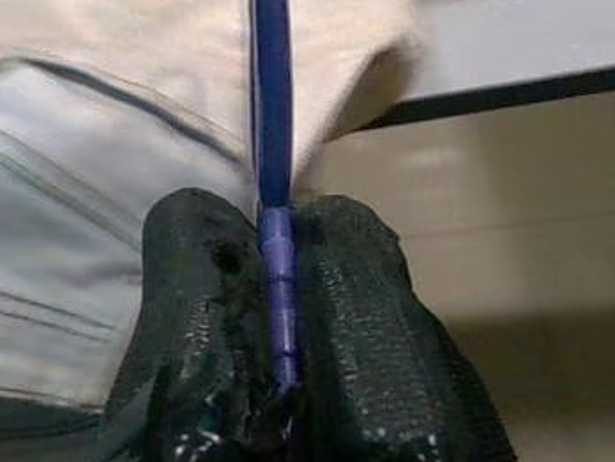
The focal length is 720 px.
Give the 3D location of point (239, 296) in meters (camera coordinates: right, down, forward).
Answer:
(-0.007, 0.007, 0.073)

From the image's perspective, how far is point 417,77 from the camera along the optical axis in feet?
1.29

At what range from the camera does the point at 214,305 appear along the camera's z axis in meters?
0.07

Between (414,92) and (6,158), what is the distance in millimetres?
224

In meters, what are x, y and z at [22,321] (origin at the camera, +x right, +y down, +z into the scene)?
(-0.090, 0.029, 0.219)

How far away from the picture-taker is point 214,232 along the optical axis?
0.08m

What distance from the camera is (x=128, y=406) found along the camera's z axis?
0.06 m

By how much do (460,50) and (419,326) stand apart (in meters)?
0.37

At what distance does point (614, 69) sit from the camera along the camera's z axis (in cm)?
37.3

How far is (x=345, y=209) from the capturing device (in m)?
0.09

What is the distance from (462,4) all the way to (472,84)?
0.419ft

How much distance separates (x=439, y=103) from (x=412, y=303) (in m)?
0.31

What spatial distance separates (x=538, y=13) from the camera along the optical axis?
44.6cm

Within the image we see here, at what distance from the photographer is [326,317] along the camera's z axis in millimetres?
71

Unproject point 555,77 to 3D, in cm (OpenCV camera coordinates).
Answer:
(12.4, -7.8, 37.2)

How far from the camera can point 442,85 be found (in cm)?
38.2
